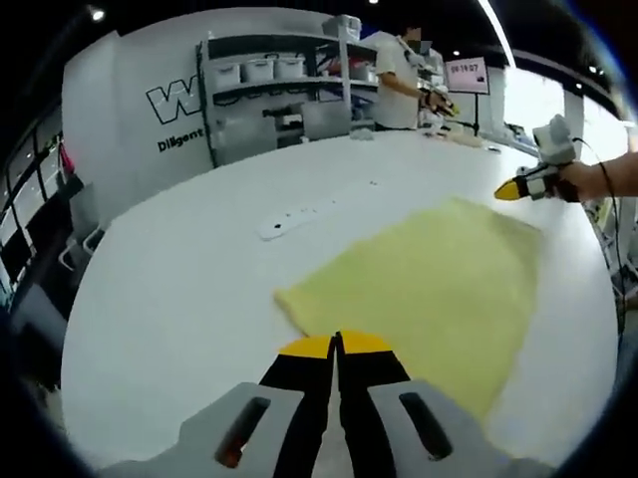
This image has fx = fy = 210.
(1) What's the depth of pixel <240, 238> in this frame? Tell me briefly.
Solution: In camera coordinates, pixel <240, 238> has a depth of 30 cm.
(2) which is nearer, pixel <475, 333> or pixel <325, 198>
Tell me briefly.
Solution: For pixel <475, 333> versus pixel <325, 198>, closer to the camera is pixel <475, 333>.
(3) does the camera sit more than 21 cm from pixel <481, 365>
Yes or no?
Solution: No
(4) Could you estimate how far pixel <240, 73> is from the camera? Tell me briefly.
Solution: Pixel <240, 73> is at a depth of 141 cm.
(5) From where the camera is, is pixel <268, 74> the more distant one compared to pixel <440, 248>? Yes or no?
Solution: Yes
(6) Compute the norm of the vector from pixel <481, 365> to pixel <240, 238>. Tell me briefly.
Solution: Pixel <481, 365> and pixel <240, 238> sit about 33 cm from each other.
